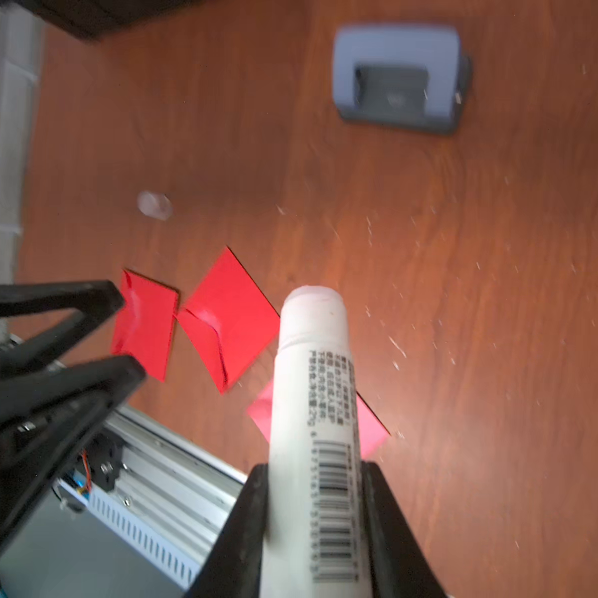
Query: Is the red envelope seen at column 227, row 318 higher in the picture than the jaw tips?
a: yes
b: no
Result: a
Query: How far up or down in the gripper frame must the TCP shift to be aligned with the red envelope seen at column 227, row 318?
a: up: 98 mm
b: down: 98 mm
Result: b
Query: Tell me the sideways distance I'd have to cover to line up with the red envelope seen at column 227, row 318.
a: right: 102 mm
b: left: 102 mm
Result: b
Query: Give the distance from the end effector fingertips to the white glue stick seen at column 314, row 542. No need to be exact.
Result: 24 mm.
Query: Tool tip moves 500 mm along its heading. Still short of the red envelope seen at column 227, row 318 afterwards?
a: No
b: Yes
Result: a
